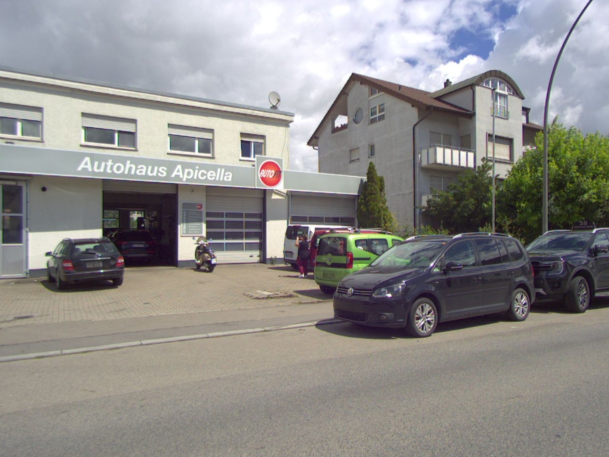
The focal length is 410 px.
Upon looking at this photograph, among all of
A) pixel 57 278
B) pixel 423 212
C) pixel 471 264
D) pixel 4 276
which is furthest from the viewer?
pixel 423 212

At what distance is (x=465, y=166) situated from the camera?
2479 centimetres

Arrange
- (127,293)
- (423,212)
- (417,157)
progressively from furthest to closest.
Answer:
(417,157) > (423,212) > (127,293)

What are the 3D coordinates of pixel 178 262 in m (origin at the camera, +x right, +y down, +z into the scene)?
(-5.49, 1.41, 18.16)

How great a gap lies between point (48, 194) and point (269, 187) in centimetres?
929

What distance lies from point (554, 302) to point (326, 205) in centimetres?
1358

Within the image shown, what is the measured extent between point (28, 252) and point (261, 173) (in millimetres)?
9736

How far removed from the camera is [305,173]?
2070 centimetres

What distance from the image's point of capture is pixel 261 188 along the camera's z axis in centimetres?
2056

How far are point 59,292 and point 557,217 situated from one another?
1957cm

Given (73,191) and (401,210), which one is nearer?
(73,191)

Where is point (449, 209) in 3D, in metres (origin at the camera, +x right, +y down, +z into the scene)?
(8.26, -1.06, 23.61)

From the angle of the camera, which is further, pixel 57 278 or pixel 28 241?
pixel 28 241

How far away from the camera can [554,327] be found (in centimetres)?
696

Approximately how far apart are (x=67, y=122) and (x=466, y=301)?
1588cm

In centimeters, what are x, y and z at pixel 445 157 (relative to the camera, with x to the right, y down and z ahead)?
(871, -423, 2568)

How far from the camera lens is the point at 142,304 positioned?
373 inches

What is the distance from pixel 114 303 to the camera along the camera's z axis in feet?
30.6

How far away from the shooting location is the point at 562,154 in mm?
18374

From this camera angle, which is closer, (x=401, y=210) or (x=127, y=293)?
(x=127, y=293)

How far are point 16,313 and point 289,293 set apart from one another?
20.3 feet

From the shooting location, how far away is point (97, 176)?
16.7m

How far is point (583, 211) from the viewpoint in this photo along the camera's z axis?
718 inches
